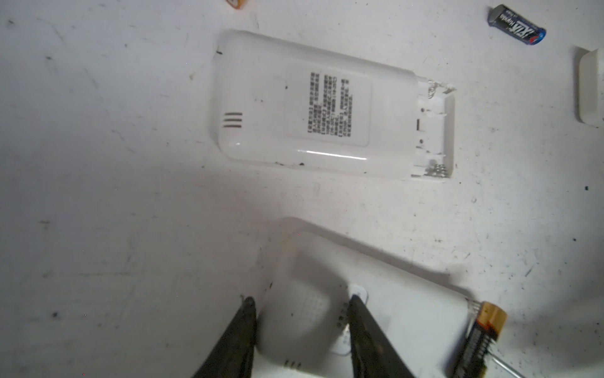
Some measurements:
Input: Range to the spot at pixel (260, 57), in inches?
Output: 3.5 in
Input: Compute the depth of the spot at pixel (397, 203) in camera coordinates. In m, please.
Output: 0.120 m
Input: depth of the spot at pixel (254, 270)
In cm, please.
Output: 10.1 cm
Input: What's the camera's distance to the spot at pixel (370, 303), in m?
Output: 0.098 m
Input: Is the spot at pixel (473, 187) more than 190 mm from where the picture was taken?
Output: no
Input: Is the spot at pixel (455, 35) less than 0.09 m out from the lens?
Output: no
